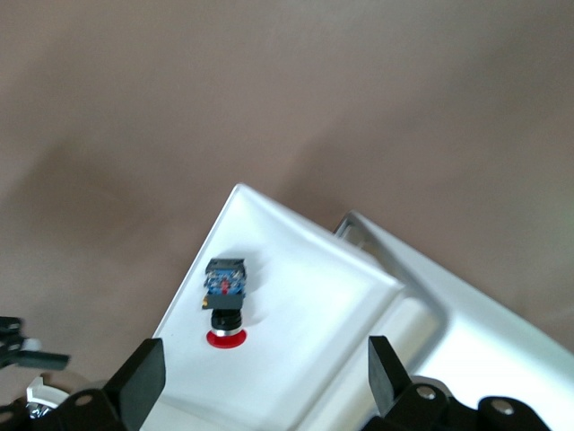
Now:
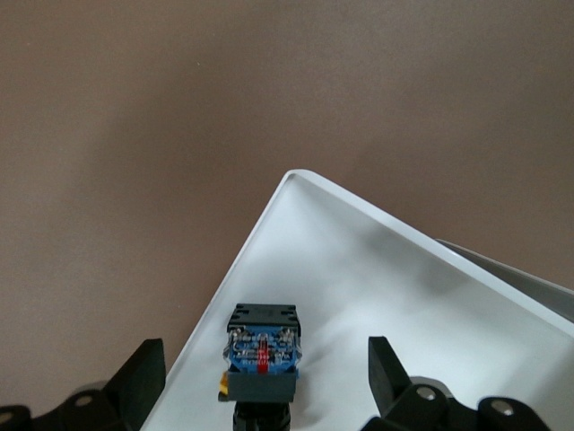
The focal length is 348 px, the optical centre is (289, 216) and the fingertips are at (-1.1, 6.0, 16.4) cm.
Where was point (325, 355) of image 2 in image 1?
[261, 285]
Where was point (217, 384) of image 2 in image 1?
[201, 301]
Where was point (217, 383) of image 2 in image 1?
[201, 301]
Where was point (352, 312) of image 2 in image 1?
[278, 261]
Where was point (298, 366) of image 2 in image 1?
[245, 291]
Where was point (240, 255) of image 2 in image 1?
[209, 236]
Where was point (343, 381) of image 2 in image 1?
[273, 299]
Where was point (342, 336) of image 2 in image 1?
[272, 274]
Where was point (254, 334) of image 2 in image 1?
[219, 274]
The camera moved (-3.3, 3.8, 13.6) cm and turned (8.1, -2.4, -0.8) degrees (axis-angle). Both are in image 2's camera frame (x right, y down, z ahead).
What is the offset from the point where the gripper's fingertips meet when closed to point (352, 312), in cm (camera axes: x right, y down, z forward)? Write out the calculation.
Same point in image 1: (278, 261)
Lens distortion: small
Without the rotation = (278, 261) rotated by (-8.1, 2.4, 0.8) degrees = (292, 312)
Shift in x = 292 - 352 = -60 px
Pixels from centre = 292 - 289 = 3 px
Depth = (focal length × move right - pixels from centre × move ahead) / shift = (348 × (-3.3) - 3 × 13.6) / (-60) = (-1148.4 - 40.8) / (-60) = -1189.2 / (-60) = 19.8 cm
Right of the camera = (x - centre x) × depth / focal length = (352 - 289) × 19.8 / 348 = 3.6 cm
Down from the camera = (y - centre y) × depth / focal length = (312 - 216) × 19.8 / 348 = 5.5 cm
Offset = (right, down, depth) - fingertips = (3.6, 5.5, 19.8) - (-1.1, 6.0, 16.4) = (4.7, -0.5, 3.4) cm
Is that point where the fingertips would close? no
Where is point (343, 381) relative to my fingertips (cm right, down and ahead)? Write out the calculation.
Same point in image 1: (273, 299)
Lens distortion: small
Without the rotation = (273, 299) rotated by (-8.1, 2.4, 0.8) degrees = (286, 353)
Shift in x = 286 - 343 = -57 px
Pixels from centre = 286 - 289 = -3 px
Depth = (focal length × move right - pixels from centre × move ahead) / shift = (348 × (-3.3) - (-3) × 13.6) / (-57) = (-1148.4 - (-40.8)) / (-57) = -1107.6 / (-57) = 19.4 cm
Right of the camera = (x - centre x) × depth / focal length = (343 - 289) × 19.4 / 348 = 3.0 cm
Down from the camera = (y - centre y) × depth / focal length = (381 - 216) × 19.4 / 348 = 9.2 cm
Offset = (right, down, depth) - fingertips = (3.0, 9.2, 19.4) - (-1.1, 6.0, 16.4) = (4.1, 3.2, 3.0) cm
Is that point where the fingertips would close? no
